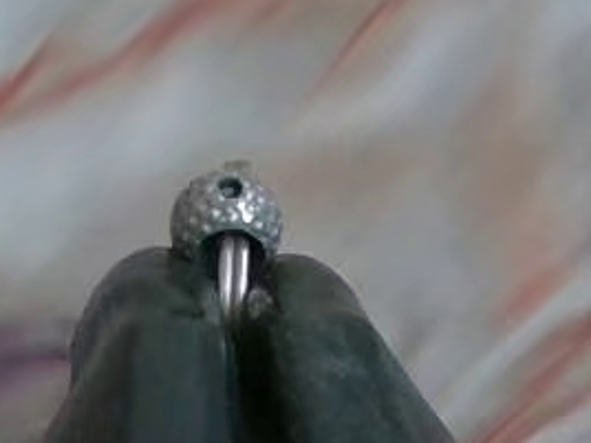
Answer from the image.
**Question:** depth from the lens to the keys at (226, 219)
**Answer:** Close to 3.7 inches.

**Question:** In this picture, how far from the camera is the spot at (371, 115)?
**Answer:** 7.9 inches or so.

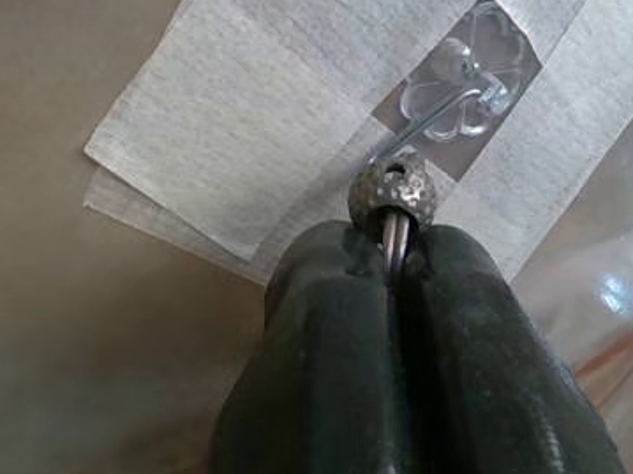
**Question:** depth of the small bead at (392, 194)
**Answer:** Close to 4.1 inches.

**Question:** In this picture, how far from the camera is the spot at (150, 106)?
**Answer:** 3.5 inches or so.

